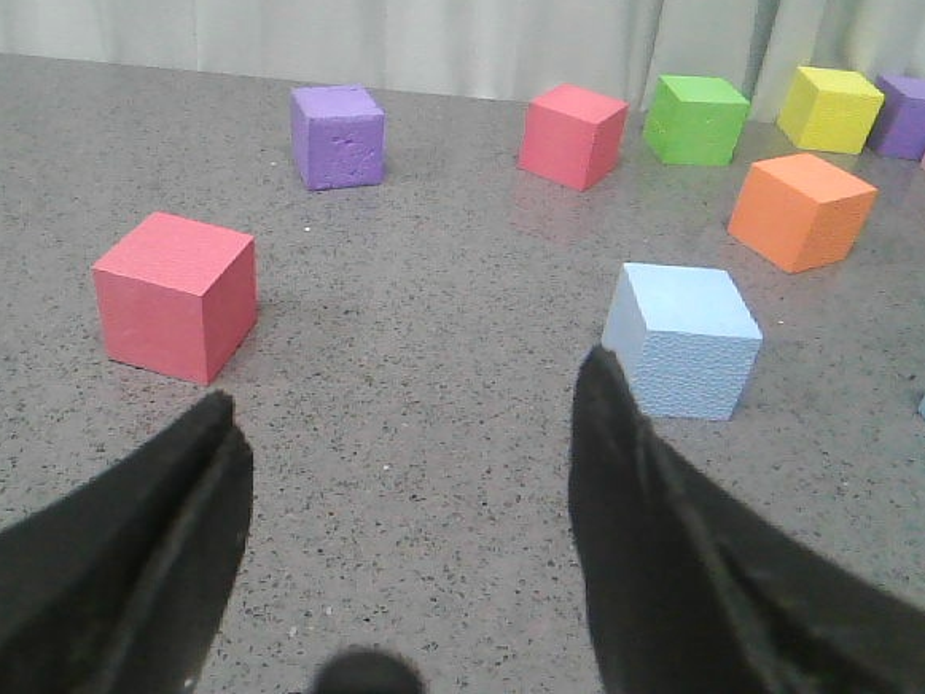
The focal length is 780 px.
The red cube — how wide is it in reality? Measure in centimetres. Return JSON.

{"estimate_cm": 9.4}

From where this photo was taken, how far away is the red cube? Measure in centimetres. Return JSON.

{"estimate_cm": 38.4}

